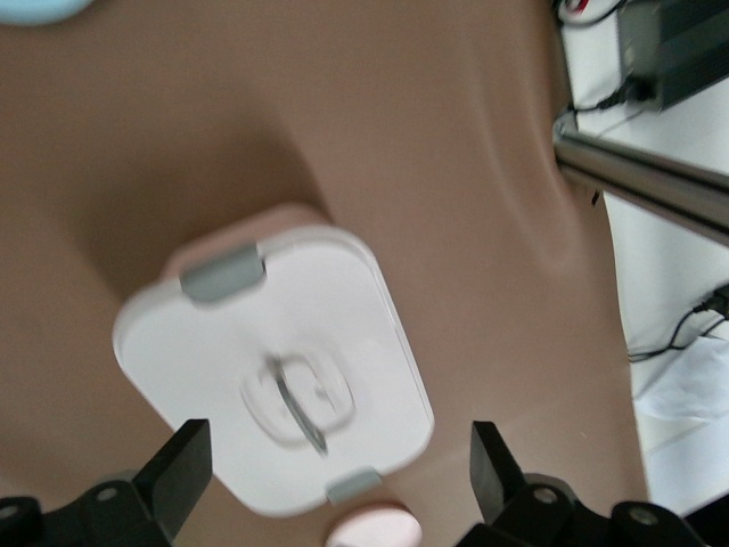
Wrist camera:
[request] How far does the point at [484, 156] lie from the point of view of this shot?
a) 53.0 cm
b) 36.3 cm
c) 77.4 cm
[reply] a)
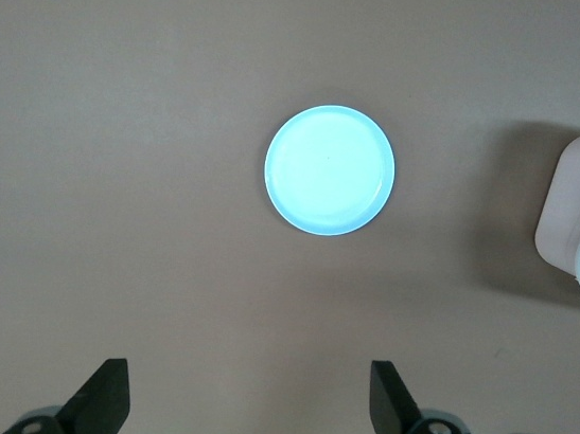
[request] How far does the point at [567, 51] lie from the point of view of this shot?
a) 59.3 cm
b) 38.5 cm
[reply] a)
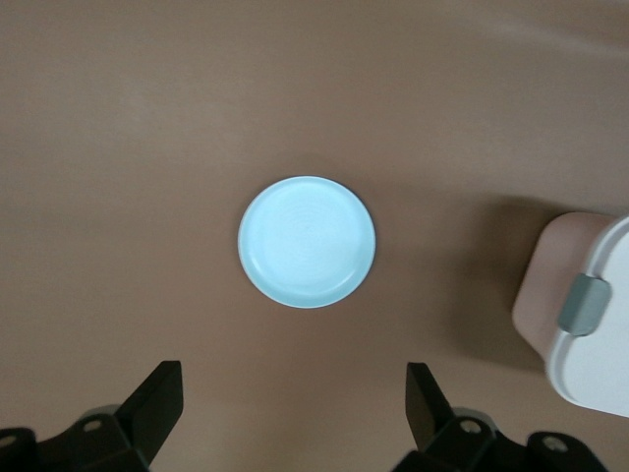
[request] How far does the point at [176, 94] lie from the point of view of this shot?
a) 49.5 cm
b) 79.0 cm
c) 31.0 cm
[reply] a)
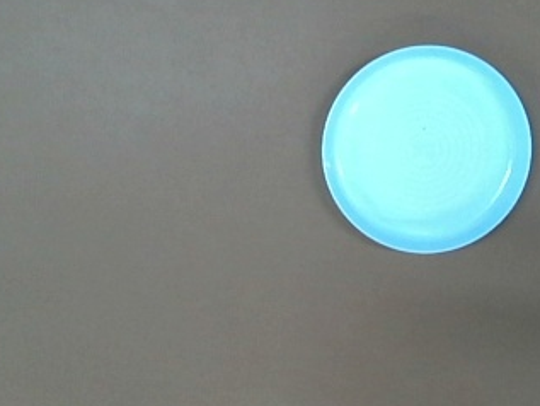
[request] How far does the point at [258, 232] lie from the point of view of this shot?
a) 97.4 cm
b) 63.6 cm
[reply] b)
